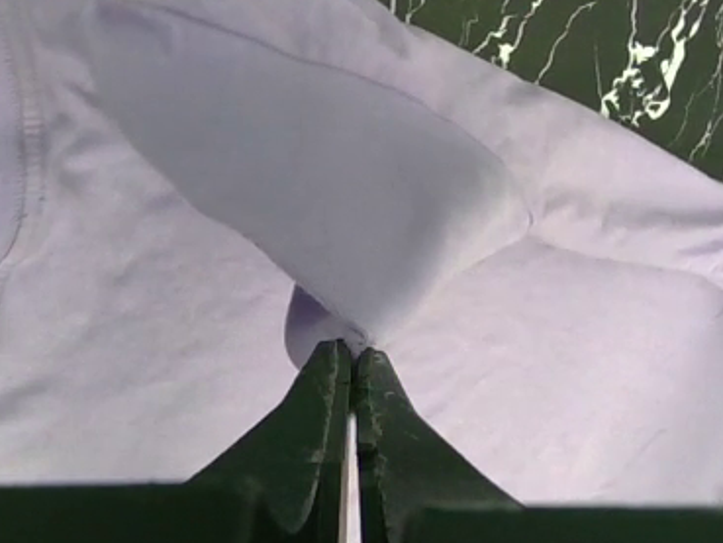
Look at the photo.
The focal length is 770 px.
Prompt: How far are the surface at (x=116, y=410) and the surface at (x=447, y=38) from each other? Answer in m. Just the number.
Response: 0.23

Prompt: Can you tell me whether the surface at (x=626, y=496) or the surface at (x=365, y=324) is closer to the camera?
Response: surface at (x=365, y=324)

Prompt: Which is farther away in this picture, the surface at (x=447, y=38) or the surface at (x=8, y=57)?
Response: surface at (x=447, y=38)

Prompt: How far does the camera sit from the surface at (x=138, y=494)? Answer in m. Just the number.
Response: 0.03

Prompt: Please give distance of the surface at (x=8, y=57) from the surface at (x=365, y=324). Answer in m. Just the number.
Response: 0.16

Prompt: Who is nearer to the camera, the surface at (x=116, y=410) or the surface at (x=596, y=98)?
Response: surface at (x=116, y=410)

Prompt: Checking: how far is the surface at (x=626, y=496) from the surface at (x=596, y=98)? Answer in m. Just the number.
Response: 0.31

